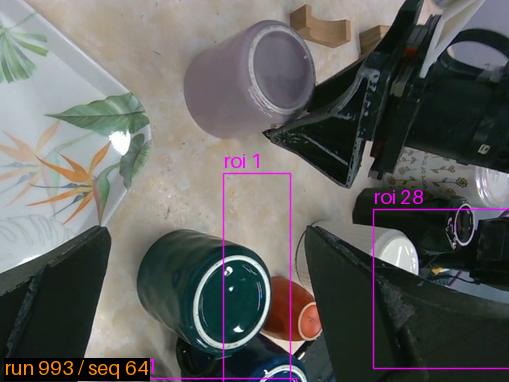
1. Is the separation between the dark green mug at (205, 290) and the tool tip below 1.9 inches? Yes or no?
No
